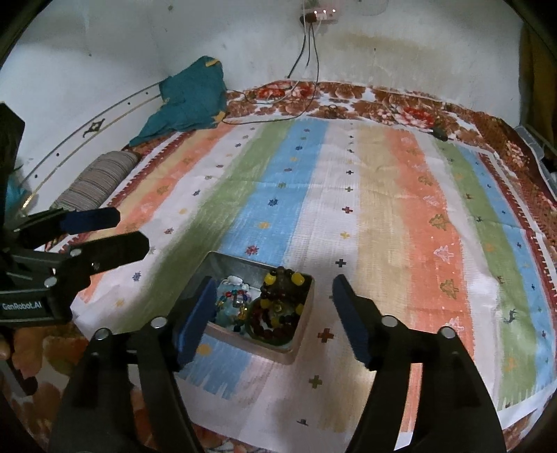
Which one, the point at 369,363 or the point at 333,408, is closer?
the point at 369,363

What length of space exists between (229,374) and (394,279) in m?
0.26

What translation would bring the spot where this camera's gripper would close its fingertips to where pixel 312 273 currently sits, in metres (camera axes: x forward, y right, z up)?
(0.175, 0.049, -0.029)

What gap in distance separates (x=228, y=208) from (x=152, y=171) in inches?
15.09

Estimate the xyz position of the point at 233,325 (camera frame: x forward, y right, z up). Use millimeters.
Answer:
(256, -59, -129)

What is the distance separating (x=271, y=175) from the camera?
48.6cm

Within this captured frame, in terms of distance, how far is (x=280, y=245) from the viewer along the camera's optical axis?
347mm

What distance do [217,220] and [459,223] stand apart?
0.49m

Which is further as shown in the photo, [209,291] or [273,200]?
[273,200]

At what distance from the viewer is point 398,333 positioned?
6.6 cm

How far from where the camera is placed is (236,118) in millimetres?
797

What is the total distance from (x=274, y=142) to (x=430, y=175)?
0.45 metres

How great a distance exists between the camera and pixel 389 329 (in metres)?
0.07

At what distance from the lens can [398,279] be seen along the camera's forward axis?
0.895 ft

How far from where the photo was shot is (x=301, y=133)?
24.50 inches

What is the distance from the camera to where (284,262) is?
32.5 centimetres

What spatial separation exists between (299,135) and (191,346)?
2.104ft

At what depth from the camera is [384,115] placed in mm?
678

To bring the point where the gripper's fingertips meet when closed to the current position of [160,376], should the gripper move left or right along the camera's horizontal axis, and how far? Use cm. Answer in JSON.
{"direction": "left", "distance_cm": 3.6}

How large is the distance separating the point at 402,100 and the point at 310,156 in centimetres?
61.0

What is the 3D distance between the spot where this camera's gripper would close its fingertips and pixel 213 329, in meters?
0.12

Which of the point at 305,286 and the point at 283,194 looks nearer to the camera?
the point at 305,286

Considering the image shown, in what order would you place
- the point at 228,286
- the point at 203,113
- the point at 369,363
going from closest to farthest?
the point at 369,363 → the point at 228,286 → the point at 203,113

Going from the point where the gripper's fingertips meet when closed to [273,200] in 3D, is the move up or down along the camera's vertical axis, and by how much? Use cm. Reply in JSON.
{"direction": "up", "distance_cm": 9.1}

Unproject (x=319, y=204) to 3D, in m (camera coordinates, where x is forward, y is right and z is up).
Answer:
(0.396, 0.077, 0.043)

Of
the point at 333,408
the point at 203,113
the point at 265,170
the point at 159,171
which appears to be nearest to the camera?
the point at 333,408

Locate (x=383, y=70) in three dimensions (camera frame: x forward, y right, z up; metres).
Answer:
(0.698, 0.486, 0.722)
